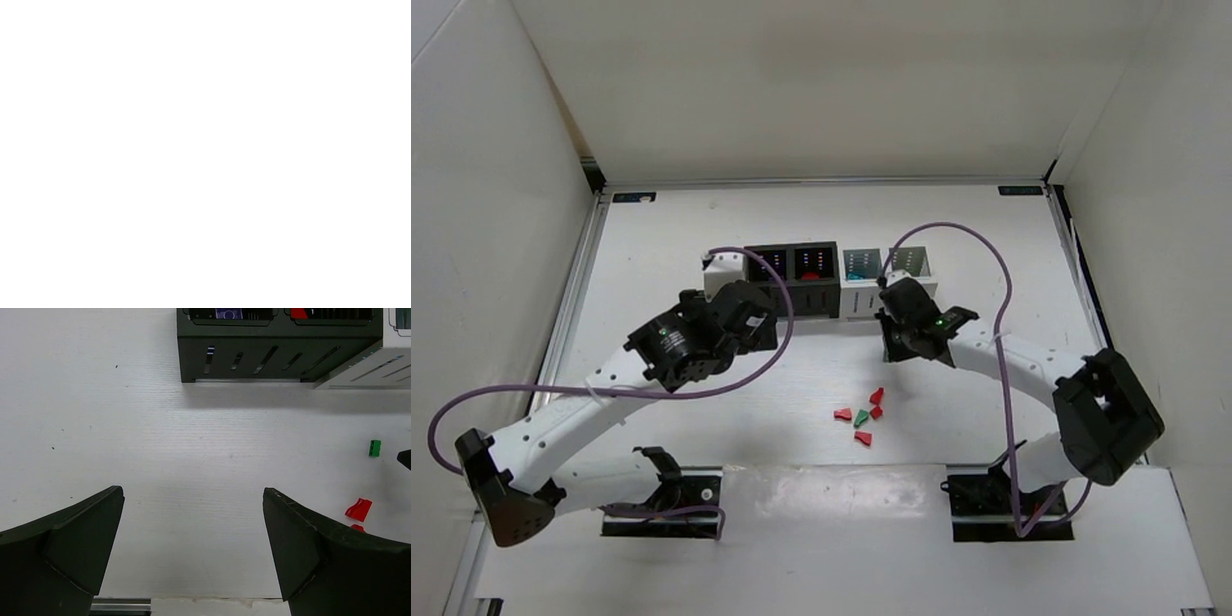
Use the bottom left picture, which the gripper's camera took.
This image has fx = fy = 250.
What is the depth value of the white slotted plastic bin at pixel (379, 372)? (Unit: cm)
Close to 29.8 cm.
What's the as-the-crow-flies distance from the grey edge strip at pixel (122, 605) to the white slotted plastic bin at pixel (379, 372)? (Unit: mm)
Approximately 447 mm.
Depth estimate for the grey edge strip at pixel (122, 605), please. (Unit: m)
About 0.349 m.
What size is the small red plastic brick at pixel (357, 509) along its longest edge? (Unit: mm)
About 33 mm, I think.
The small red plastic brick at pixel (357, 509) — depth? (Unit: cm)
35.1 cm from the camera.
